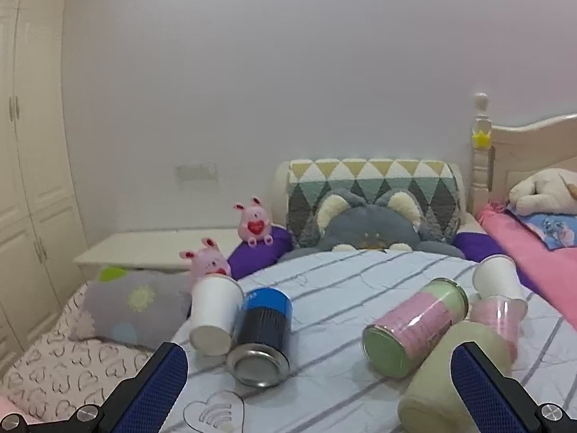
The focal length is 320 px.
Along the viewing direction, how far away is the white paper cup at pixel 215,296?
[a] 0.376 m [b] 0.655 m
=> [a] 0.376 m
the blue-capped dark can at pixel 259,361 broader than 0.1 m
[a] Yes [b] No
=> [b] No
